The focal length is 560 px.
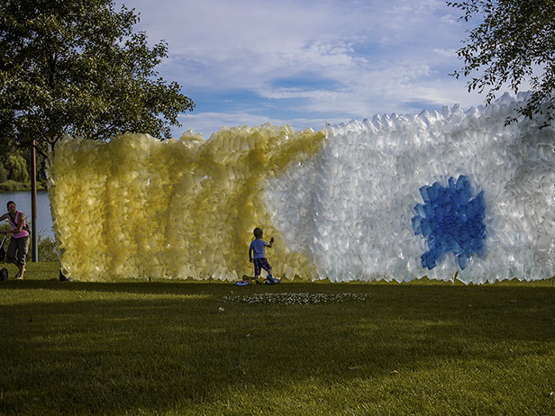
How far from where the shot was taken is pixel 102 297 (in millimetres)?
9649

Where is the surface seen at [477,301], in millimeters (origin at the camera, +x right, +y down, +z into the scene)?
(3003, 1398, 8226)

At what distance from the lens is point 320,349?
542 centimetres

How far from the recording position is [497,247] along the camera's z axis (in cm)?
887

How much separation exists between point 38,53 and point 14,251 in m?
4.62

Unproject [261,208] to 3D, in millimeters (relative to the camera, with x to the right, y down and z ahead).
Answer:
(-292, 9, 10569)

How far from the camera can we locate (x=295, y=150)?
10.5 metres

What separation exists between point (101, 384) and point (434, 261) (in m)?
6.23

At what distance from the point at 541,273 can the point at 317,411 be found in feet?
20.1

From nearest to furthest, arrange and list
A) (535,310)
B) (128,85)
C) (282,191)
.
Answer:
(535,310), (282,191), (128,85)

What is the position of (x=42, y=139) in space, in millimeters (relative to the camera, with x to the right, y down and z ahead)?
(-5873, -1730, 14312)

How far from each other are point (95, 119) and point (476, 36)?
8.33m

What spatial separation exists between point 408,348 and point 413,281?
18.9ft

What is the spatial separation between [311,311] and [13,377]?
3.83 m

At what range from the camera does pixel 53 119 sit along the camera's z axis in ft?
41.5

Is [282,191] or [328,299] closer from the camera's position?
[328,299]

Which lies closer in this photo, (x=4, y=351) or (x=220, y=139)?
(x=4, y=351)

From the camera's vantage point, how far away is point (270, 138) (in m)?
10.7

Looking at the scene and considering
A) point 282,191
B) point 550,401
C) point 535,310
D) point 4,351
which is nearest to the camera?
point 550,401

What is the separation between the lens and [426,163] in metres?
9.51

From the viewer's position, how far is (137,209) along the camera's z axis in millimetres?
11317

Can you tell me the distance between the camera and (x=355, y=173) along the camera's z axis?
9959mm

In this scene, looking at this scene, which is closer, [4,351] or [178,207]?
[4,351]
